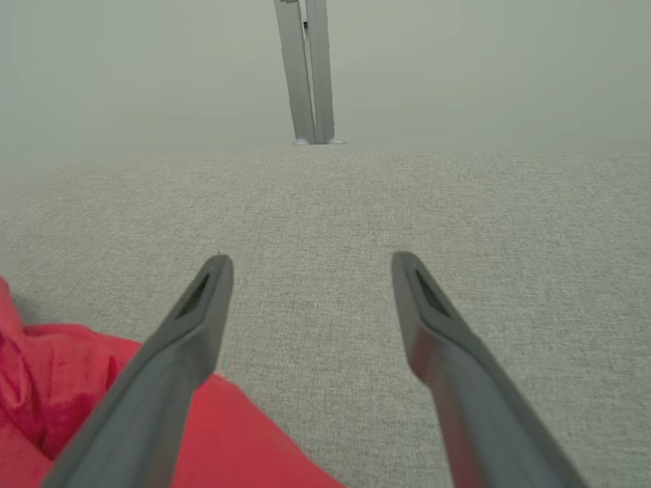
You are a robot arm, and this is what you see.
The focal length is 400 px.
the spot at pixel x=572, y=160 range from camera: 36 centimeters
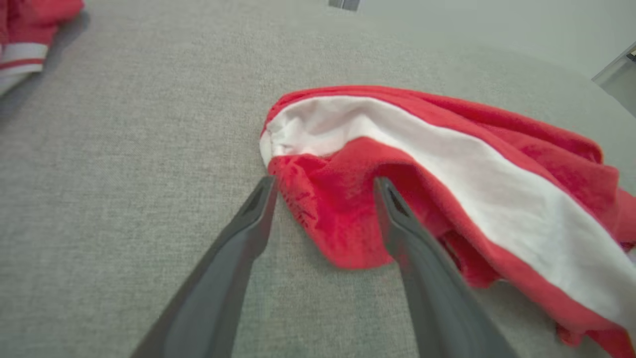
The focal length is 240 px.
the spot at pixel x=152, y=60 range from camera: 18 centimeters
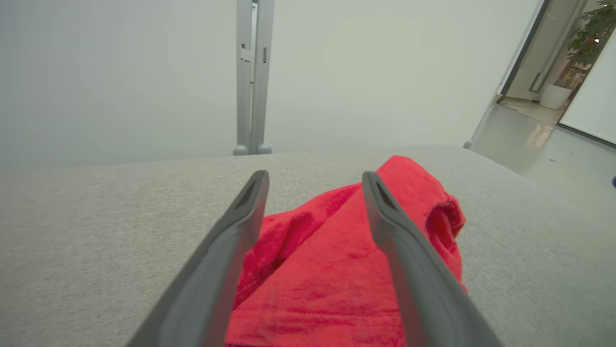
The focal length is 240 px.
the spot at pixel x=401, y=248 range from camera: 7 centimeters
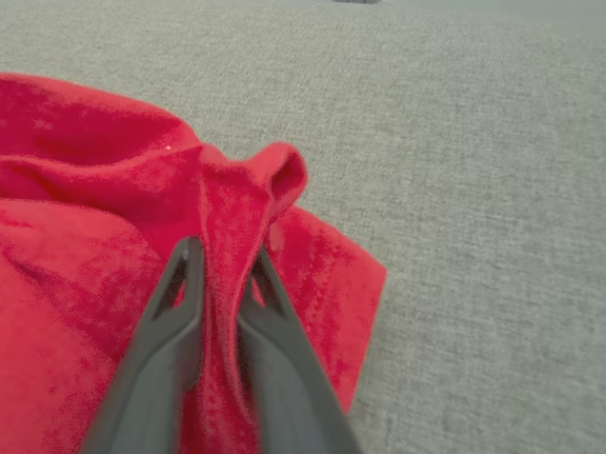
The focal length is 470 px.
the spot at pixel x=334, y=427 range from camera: 6 centimeters
